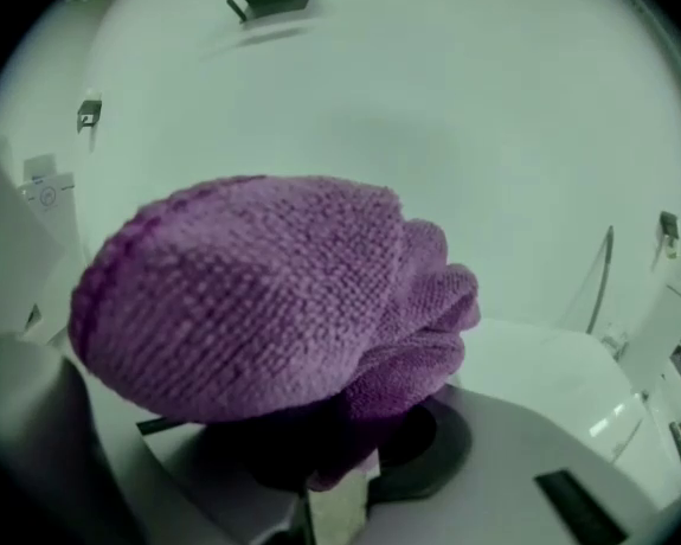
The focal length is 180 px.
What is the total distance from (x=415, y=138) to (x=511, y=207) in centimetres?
24.4

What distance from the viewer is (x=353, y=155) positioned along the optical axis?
0.956 feet

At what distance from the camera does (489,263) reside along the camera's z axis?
1.077 feet

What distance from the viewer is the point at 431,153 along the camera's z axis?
0.864ft

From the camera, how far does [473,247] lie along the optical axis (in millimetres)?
322

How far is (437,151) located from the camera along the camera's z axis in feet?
0.850

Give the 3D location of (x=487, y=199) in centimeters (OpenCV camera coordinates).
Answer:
(28.5, -14.8, 27.5)

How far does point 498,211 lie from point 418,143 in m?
0.211

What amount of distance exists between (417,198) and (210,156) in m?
0.456

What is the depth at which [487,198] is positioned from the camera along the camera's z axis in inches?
10.78

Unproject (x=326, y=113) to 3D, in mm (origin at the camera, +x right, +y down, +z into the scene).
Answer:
(-31, -285, 263)

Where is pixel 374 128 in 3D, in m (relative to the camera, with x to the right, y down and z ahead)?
(0.055, -0.253, 0.263)

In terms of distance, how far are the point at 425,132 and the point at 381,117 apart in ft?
0.264

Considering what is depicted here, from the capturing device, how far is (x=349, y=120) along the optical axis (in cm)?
26.3

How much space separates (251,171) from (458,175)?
407 millimetres

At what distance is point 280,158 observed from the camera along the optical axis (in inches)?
12.25

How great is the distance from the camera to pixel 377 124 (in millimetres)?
260

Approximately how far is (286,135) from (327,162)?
0.099m
